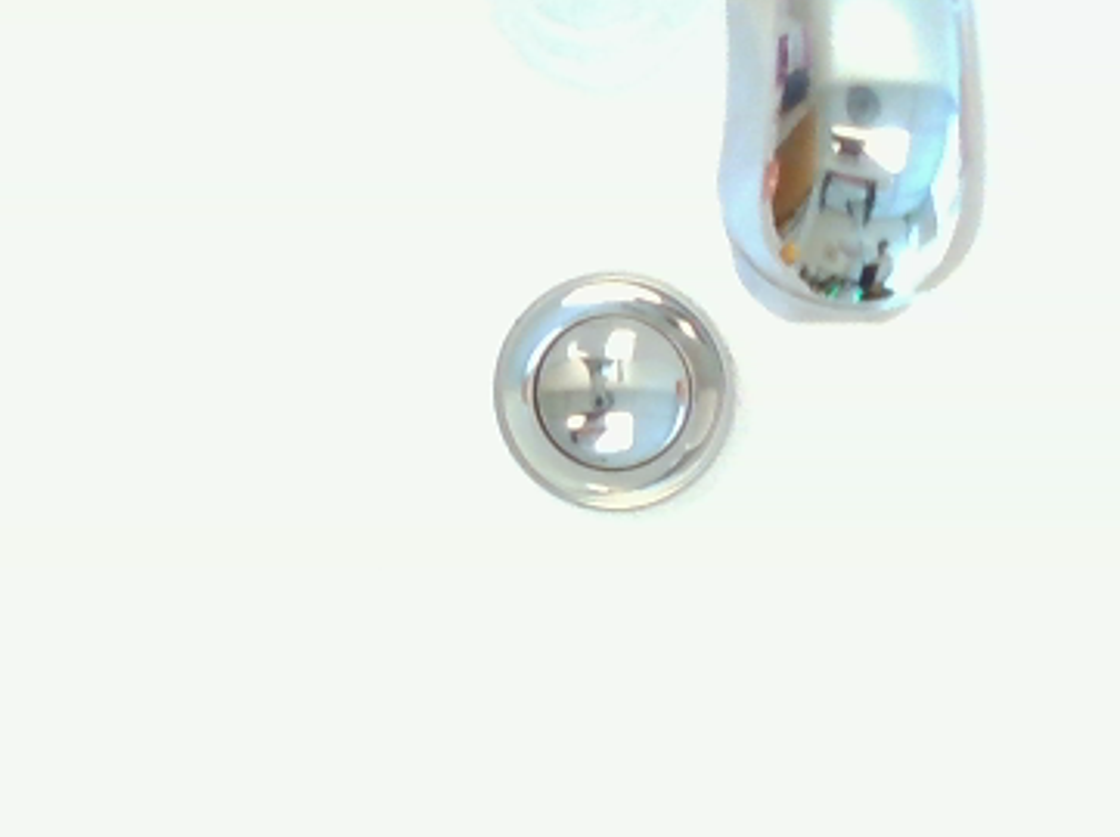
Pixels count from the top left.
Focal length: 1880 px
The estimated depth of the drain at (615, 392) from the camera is 48 cm.
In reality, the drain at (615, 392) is 6 cm wide.
